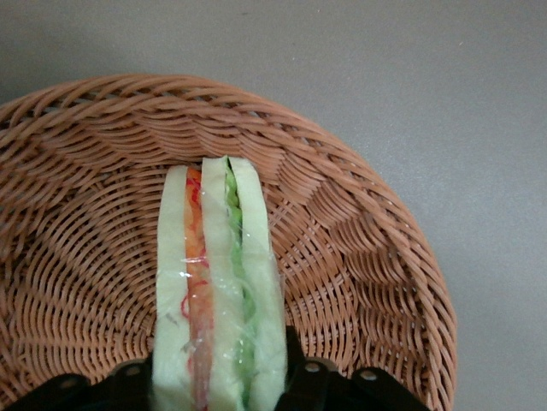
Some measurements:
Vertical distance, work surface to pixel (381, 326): 0.028 m.
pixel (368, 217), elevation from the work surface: 0.041 m.
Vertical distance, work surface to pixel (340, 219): 0.029 m.
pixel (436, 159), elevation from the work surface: 0.000 m.
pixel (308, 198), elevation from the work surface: 0.026 m.
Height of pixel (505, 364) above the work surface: 0.000 m.
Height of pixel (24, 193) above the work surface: 0.029 m.
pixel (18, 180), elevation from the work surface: 0.034 m.
